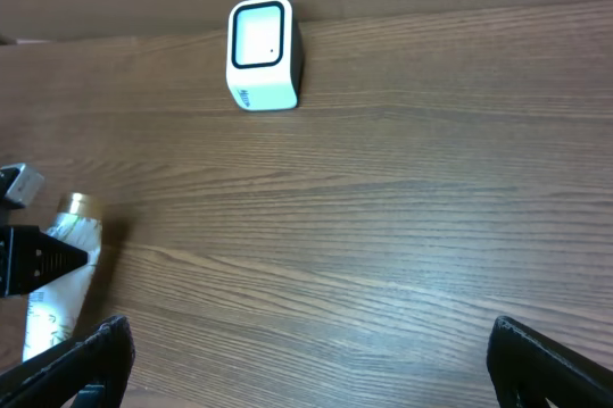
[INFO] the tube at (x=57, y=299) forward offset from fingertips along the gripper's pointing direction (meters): 0.25
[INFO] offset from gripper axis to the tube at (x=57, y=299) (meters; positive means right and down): -0.28, 0.19
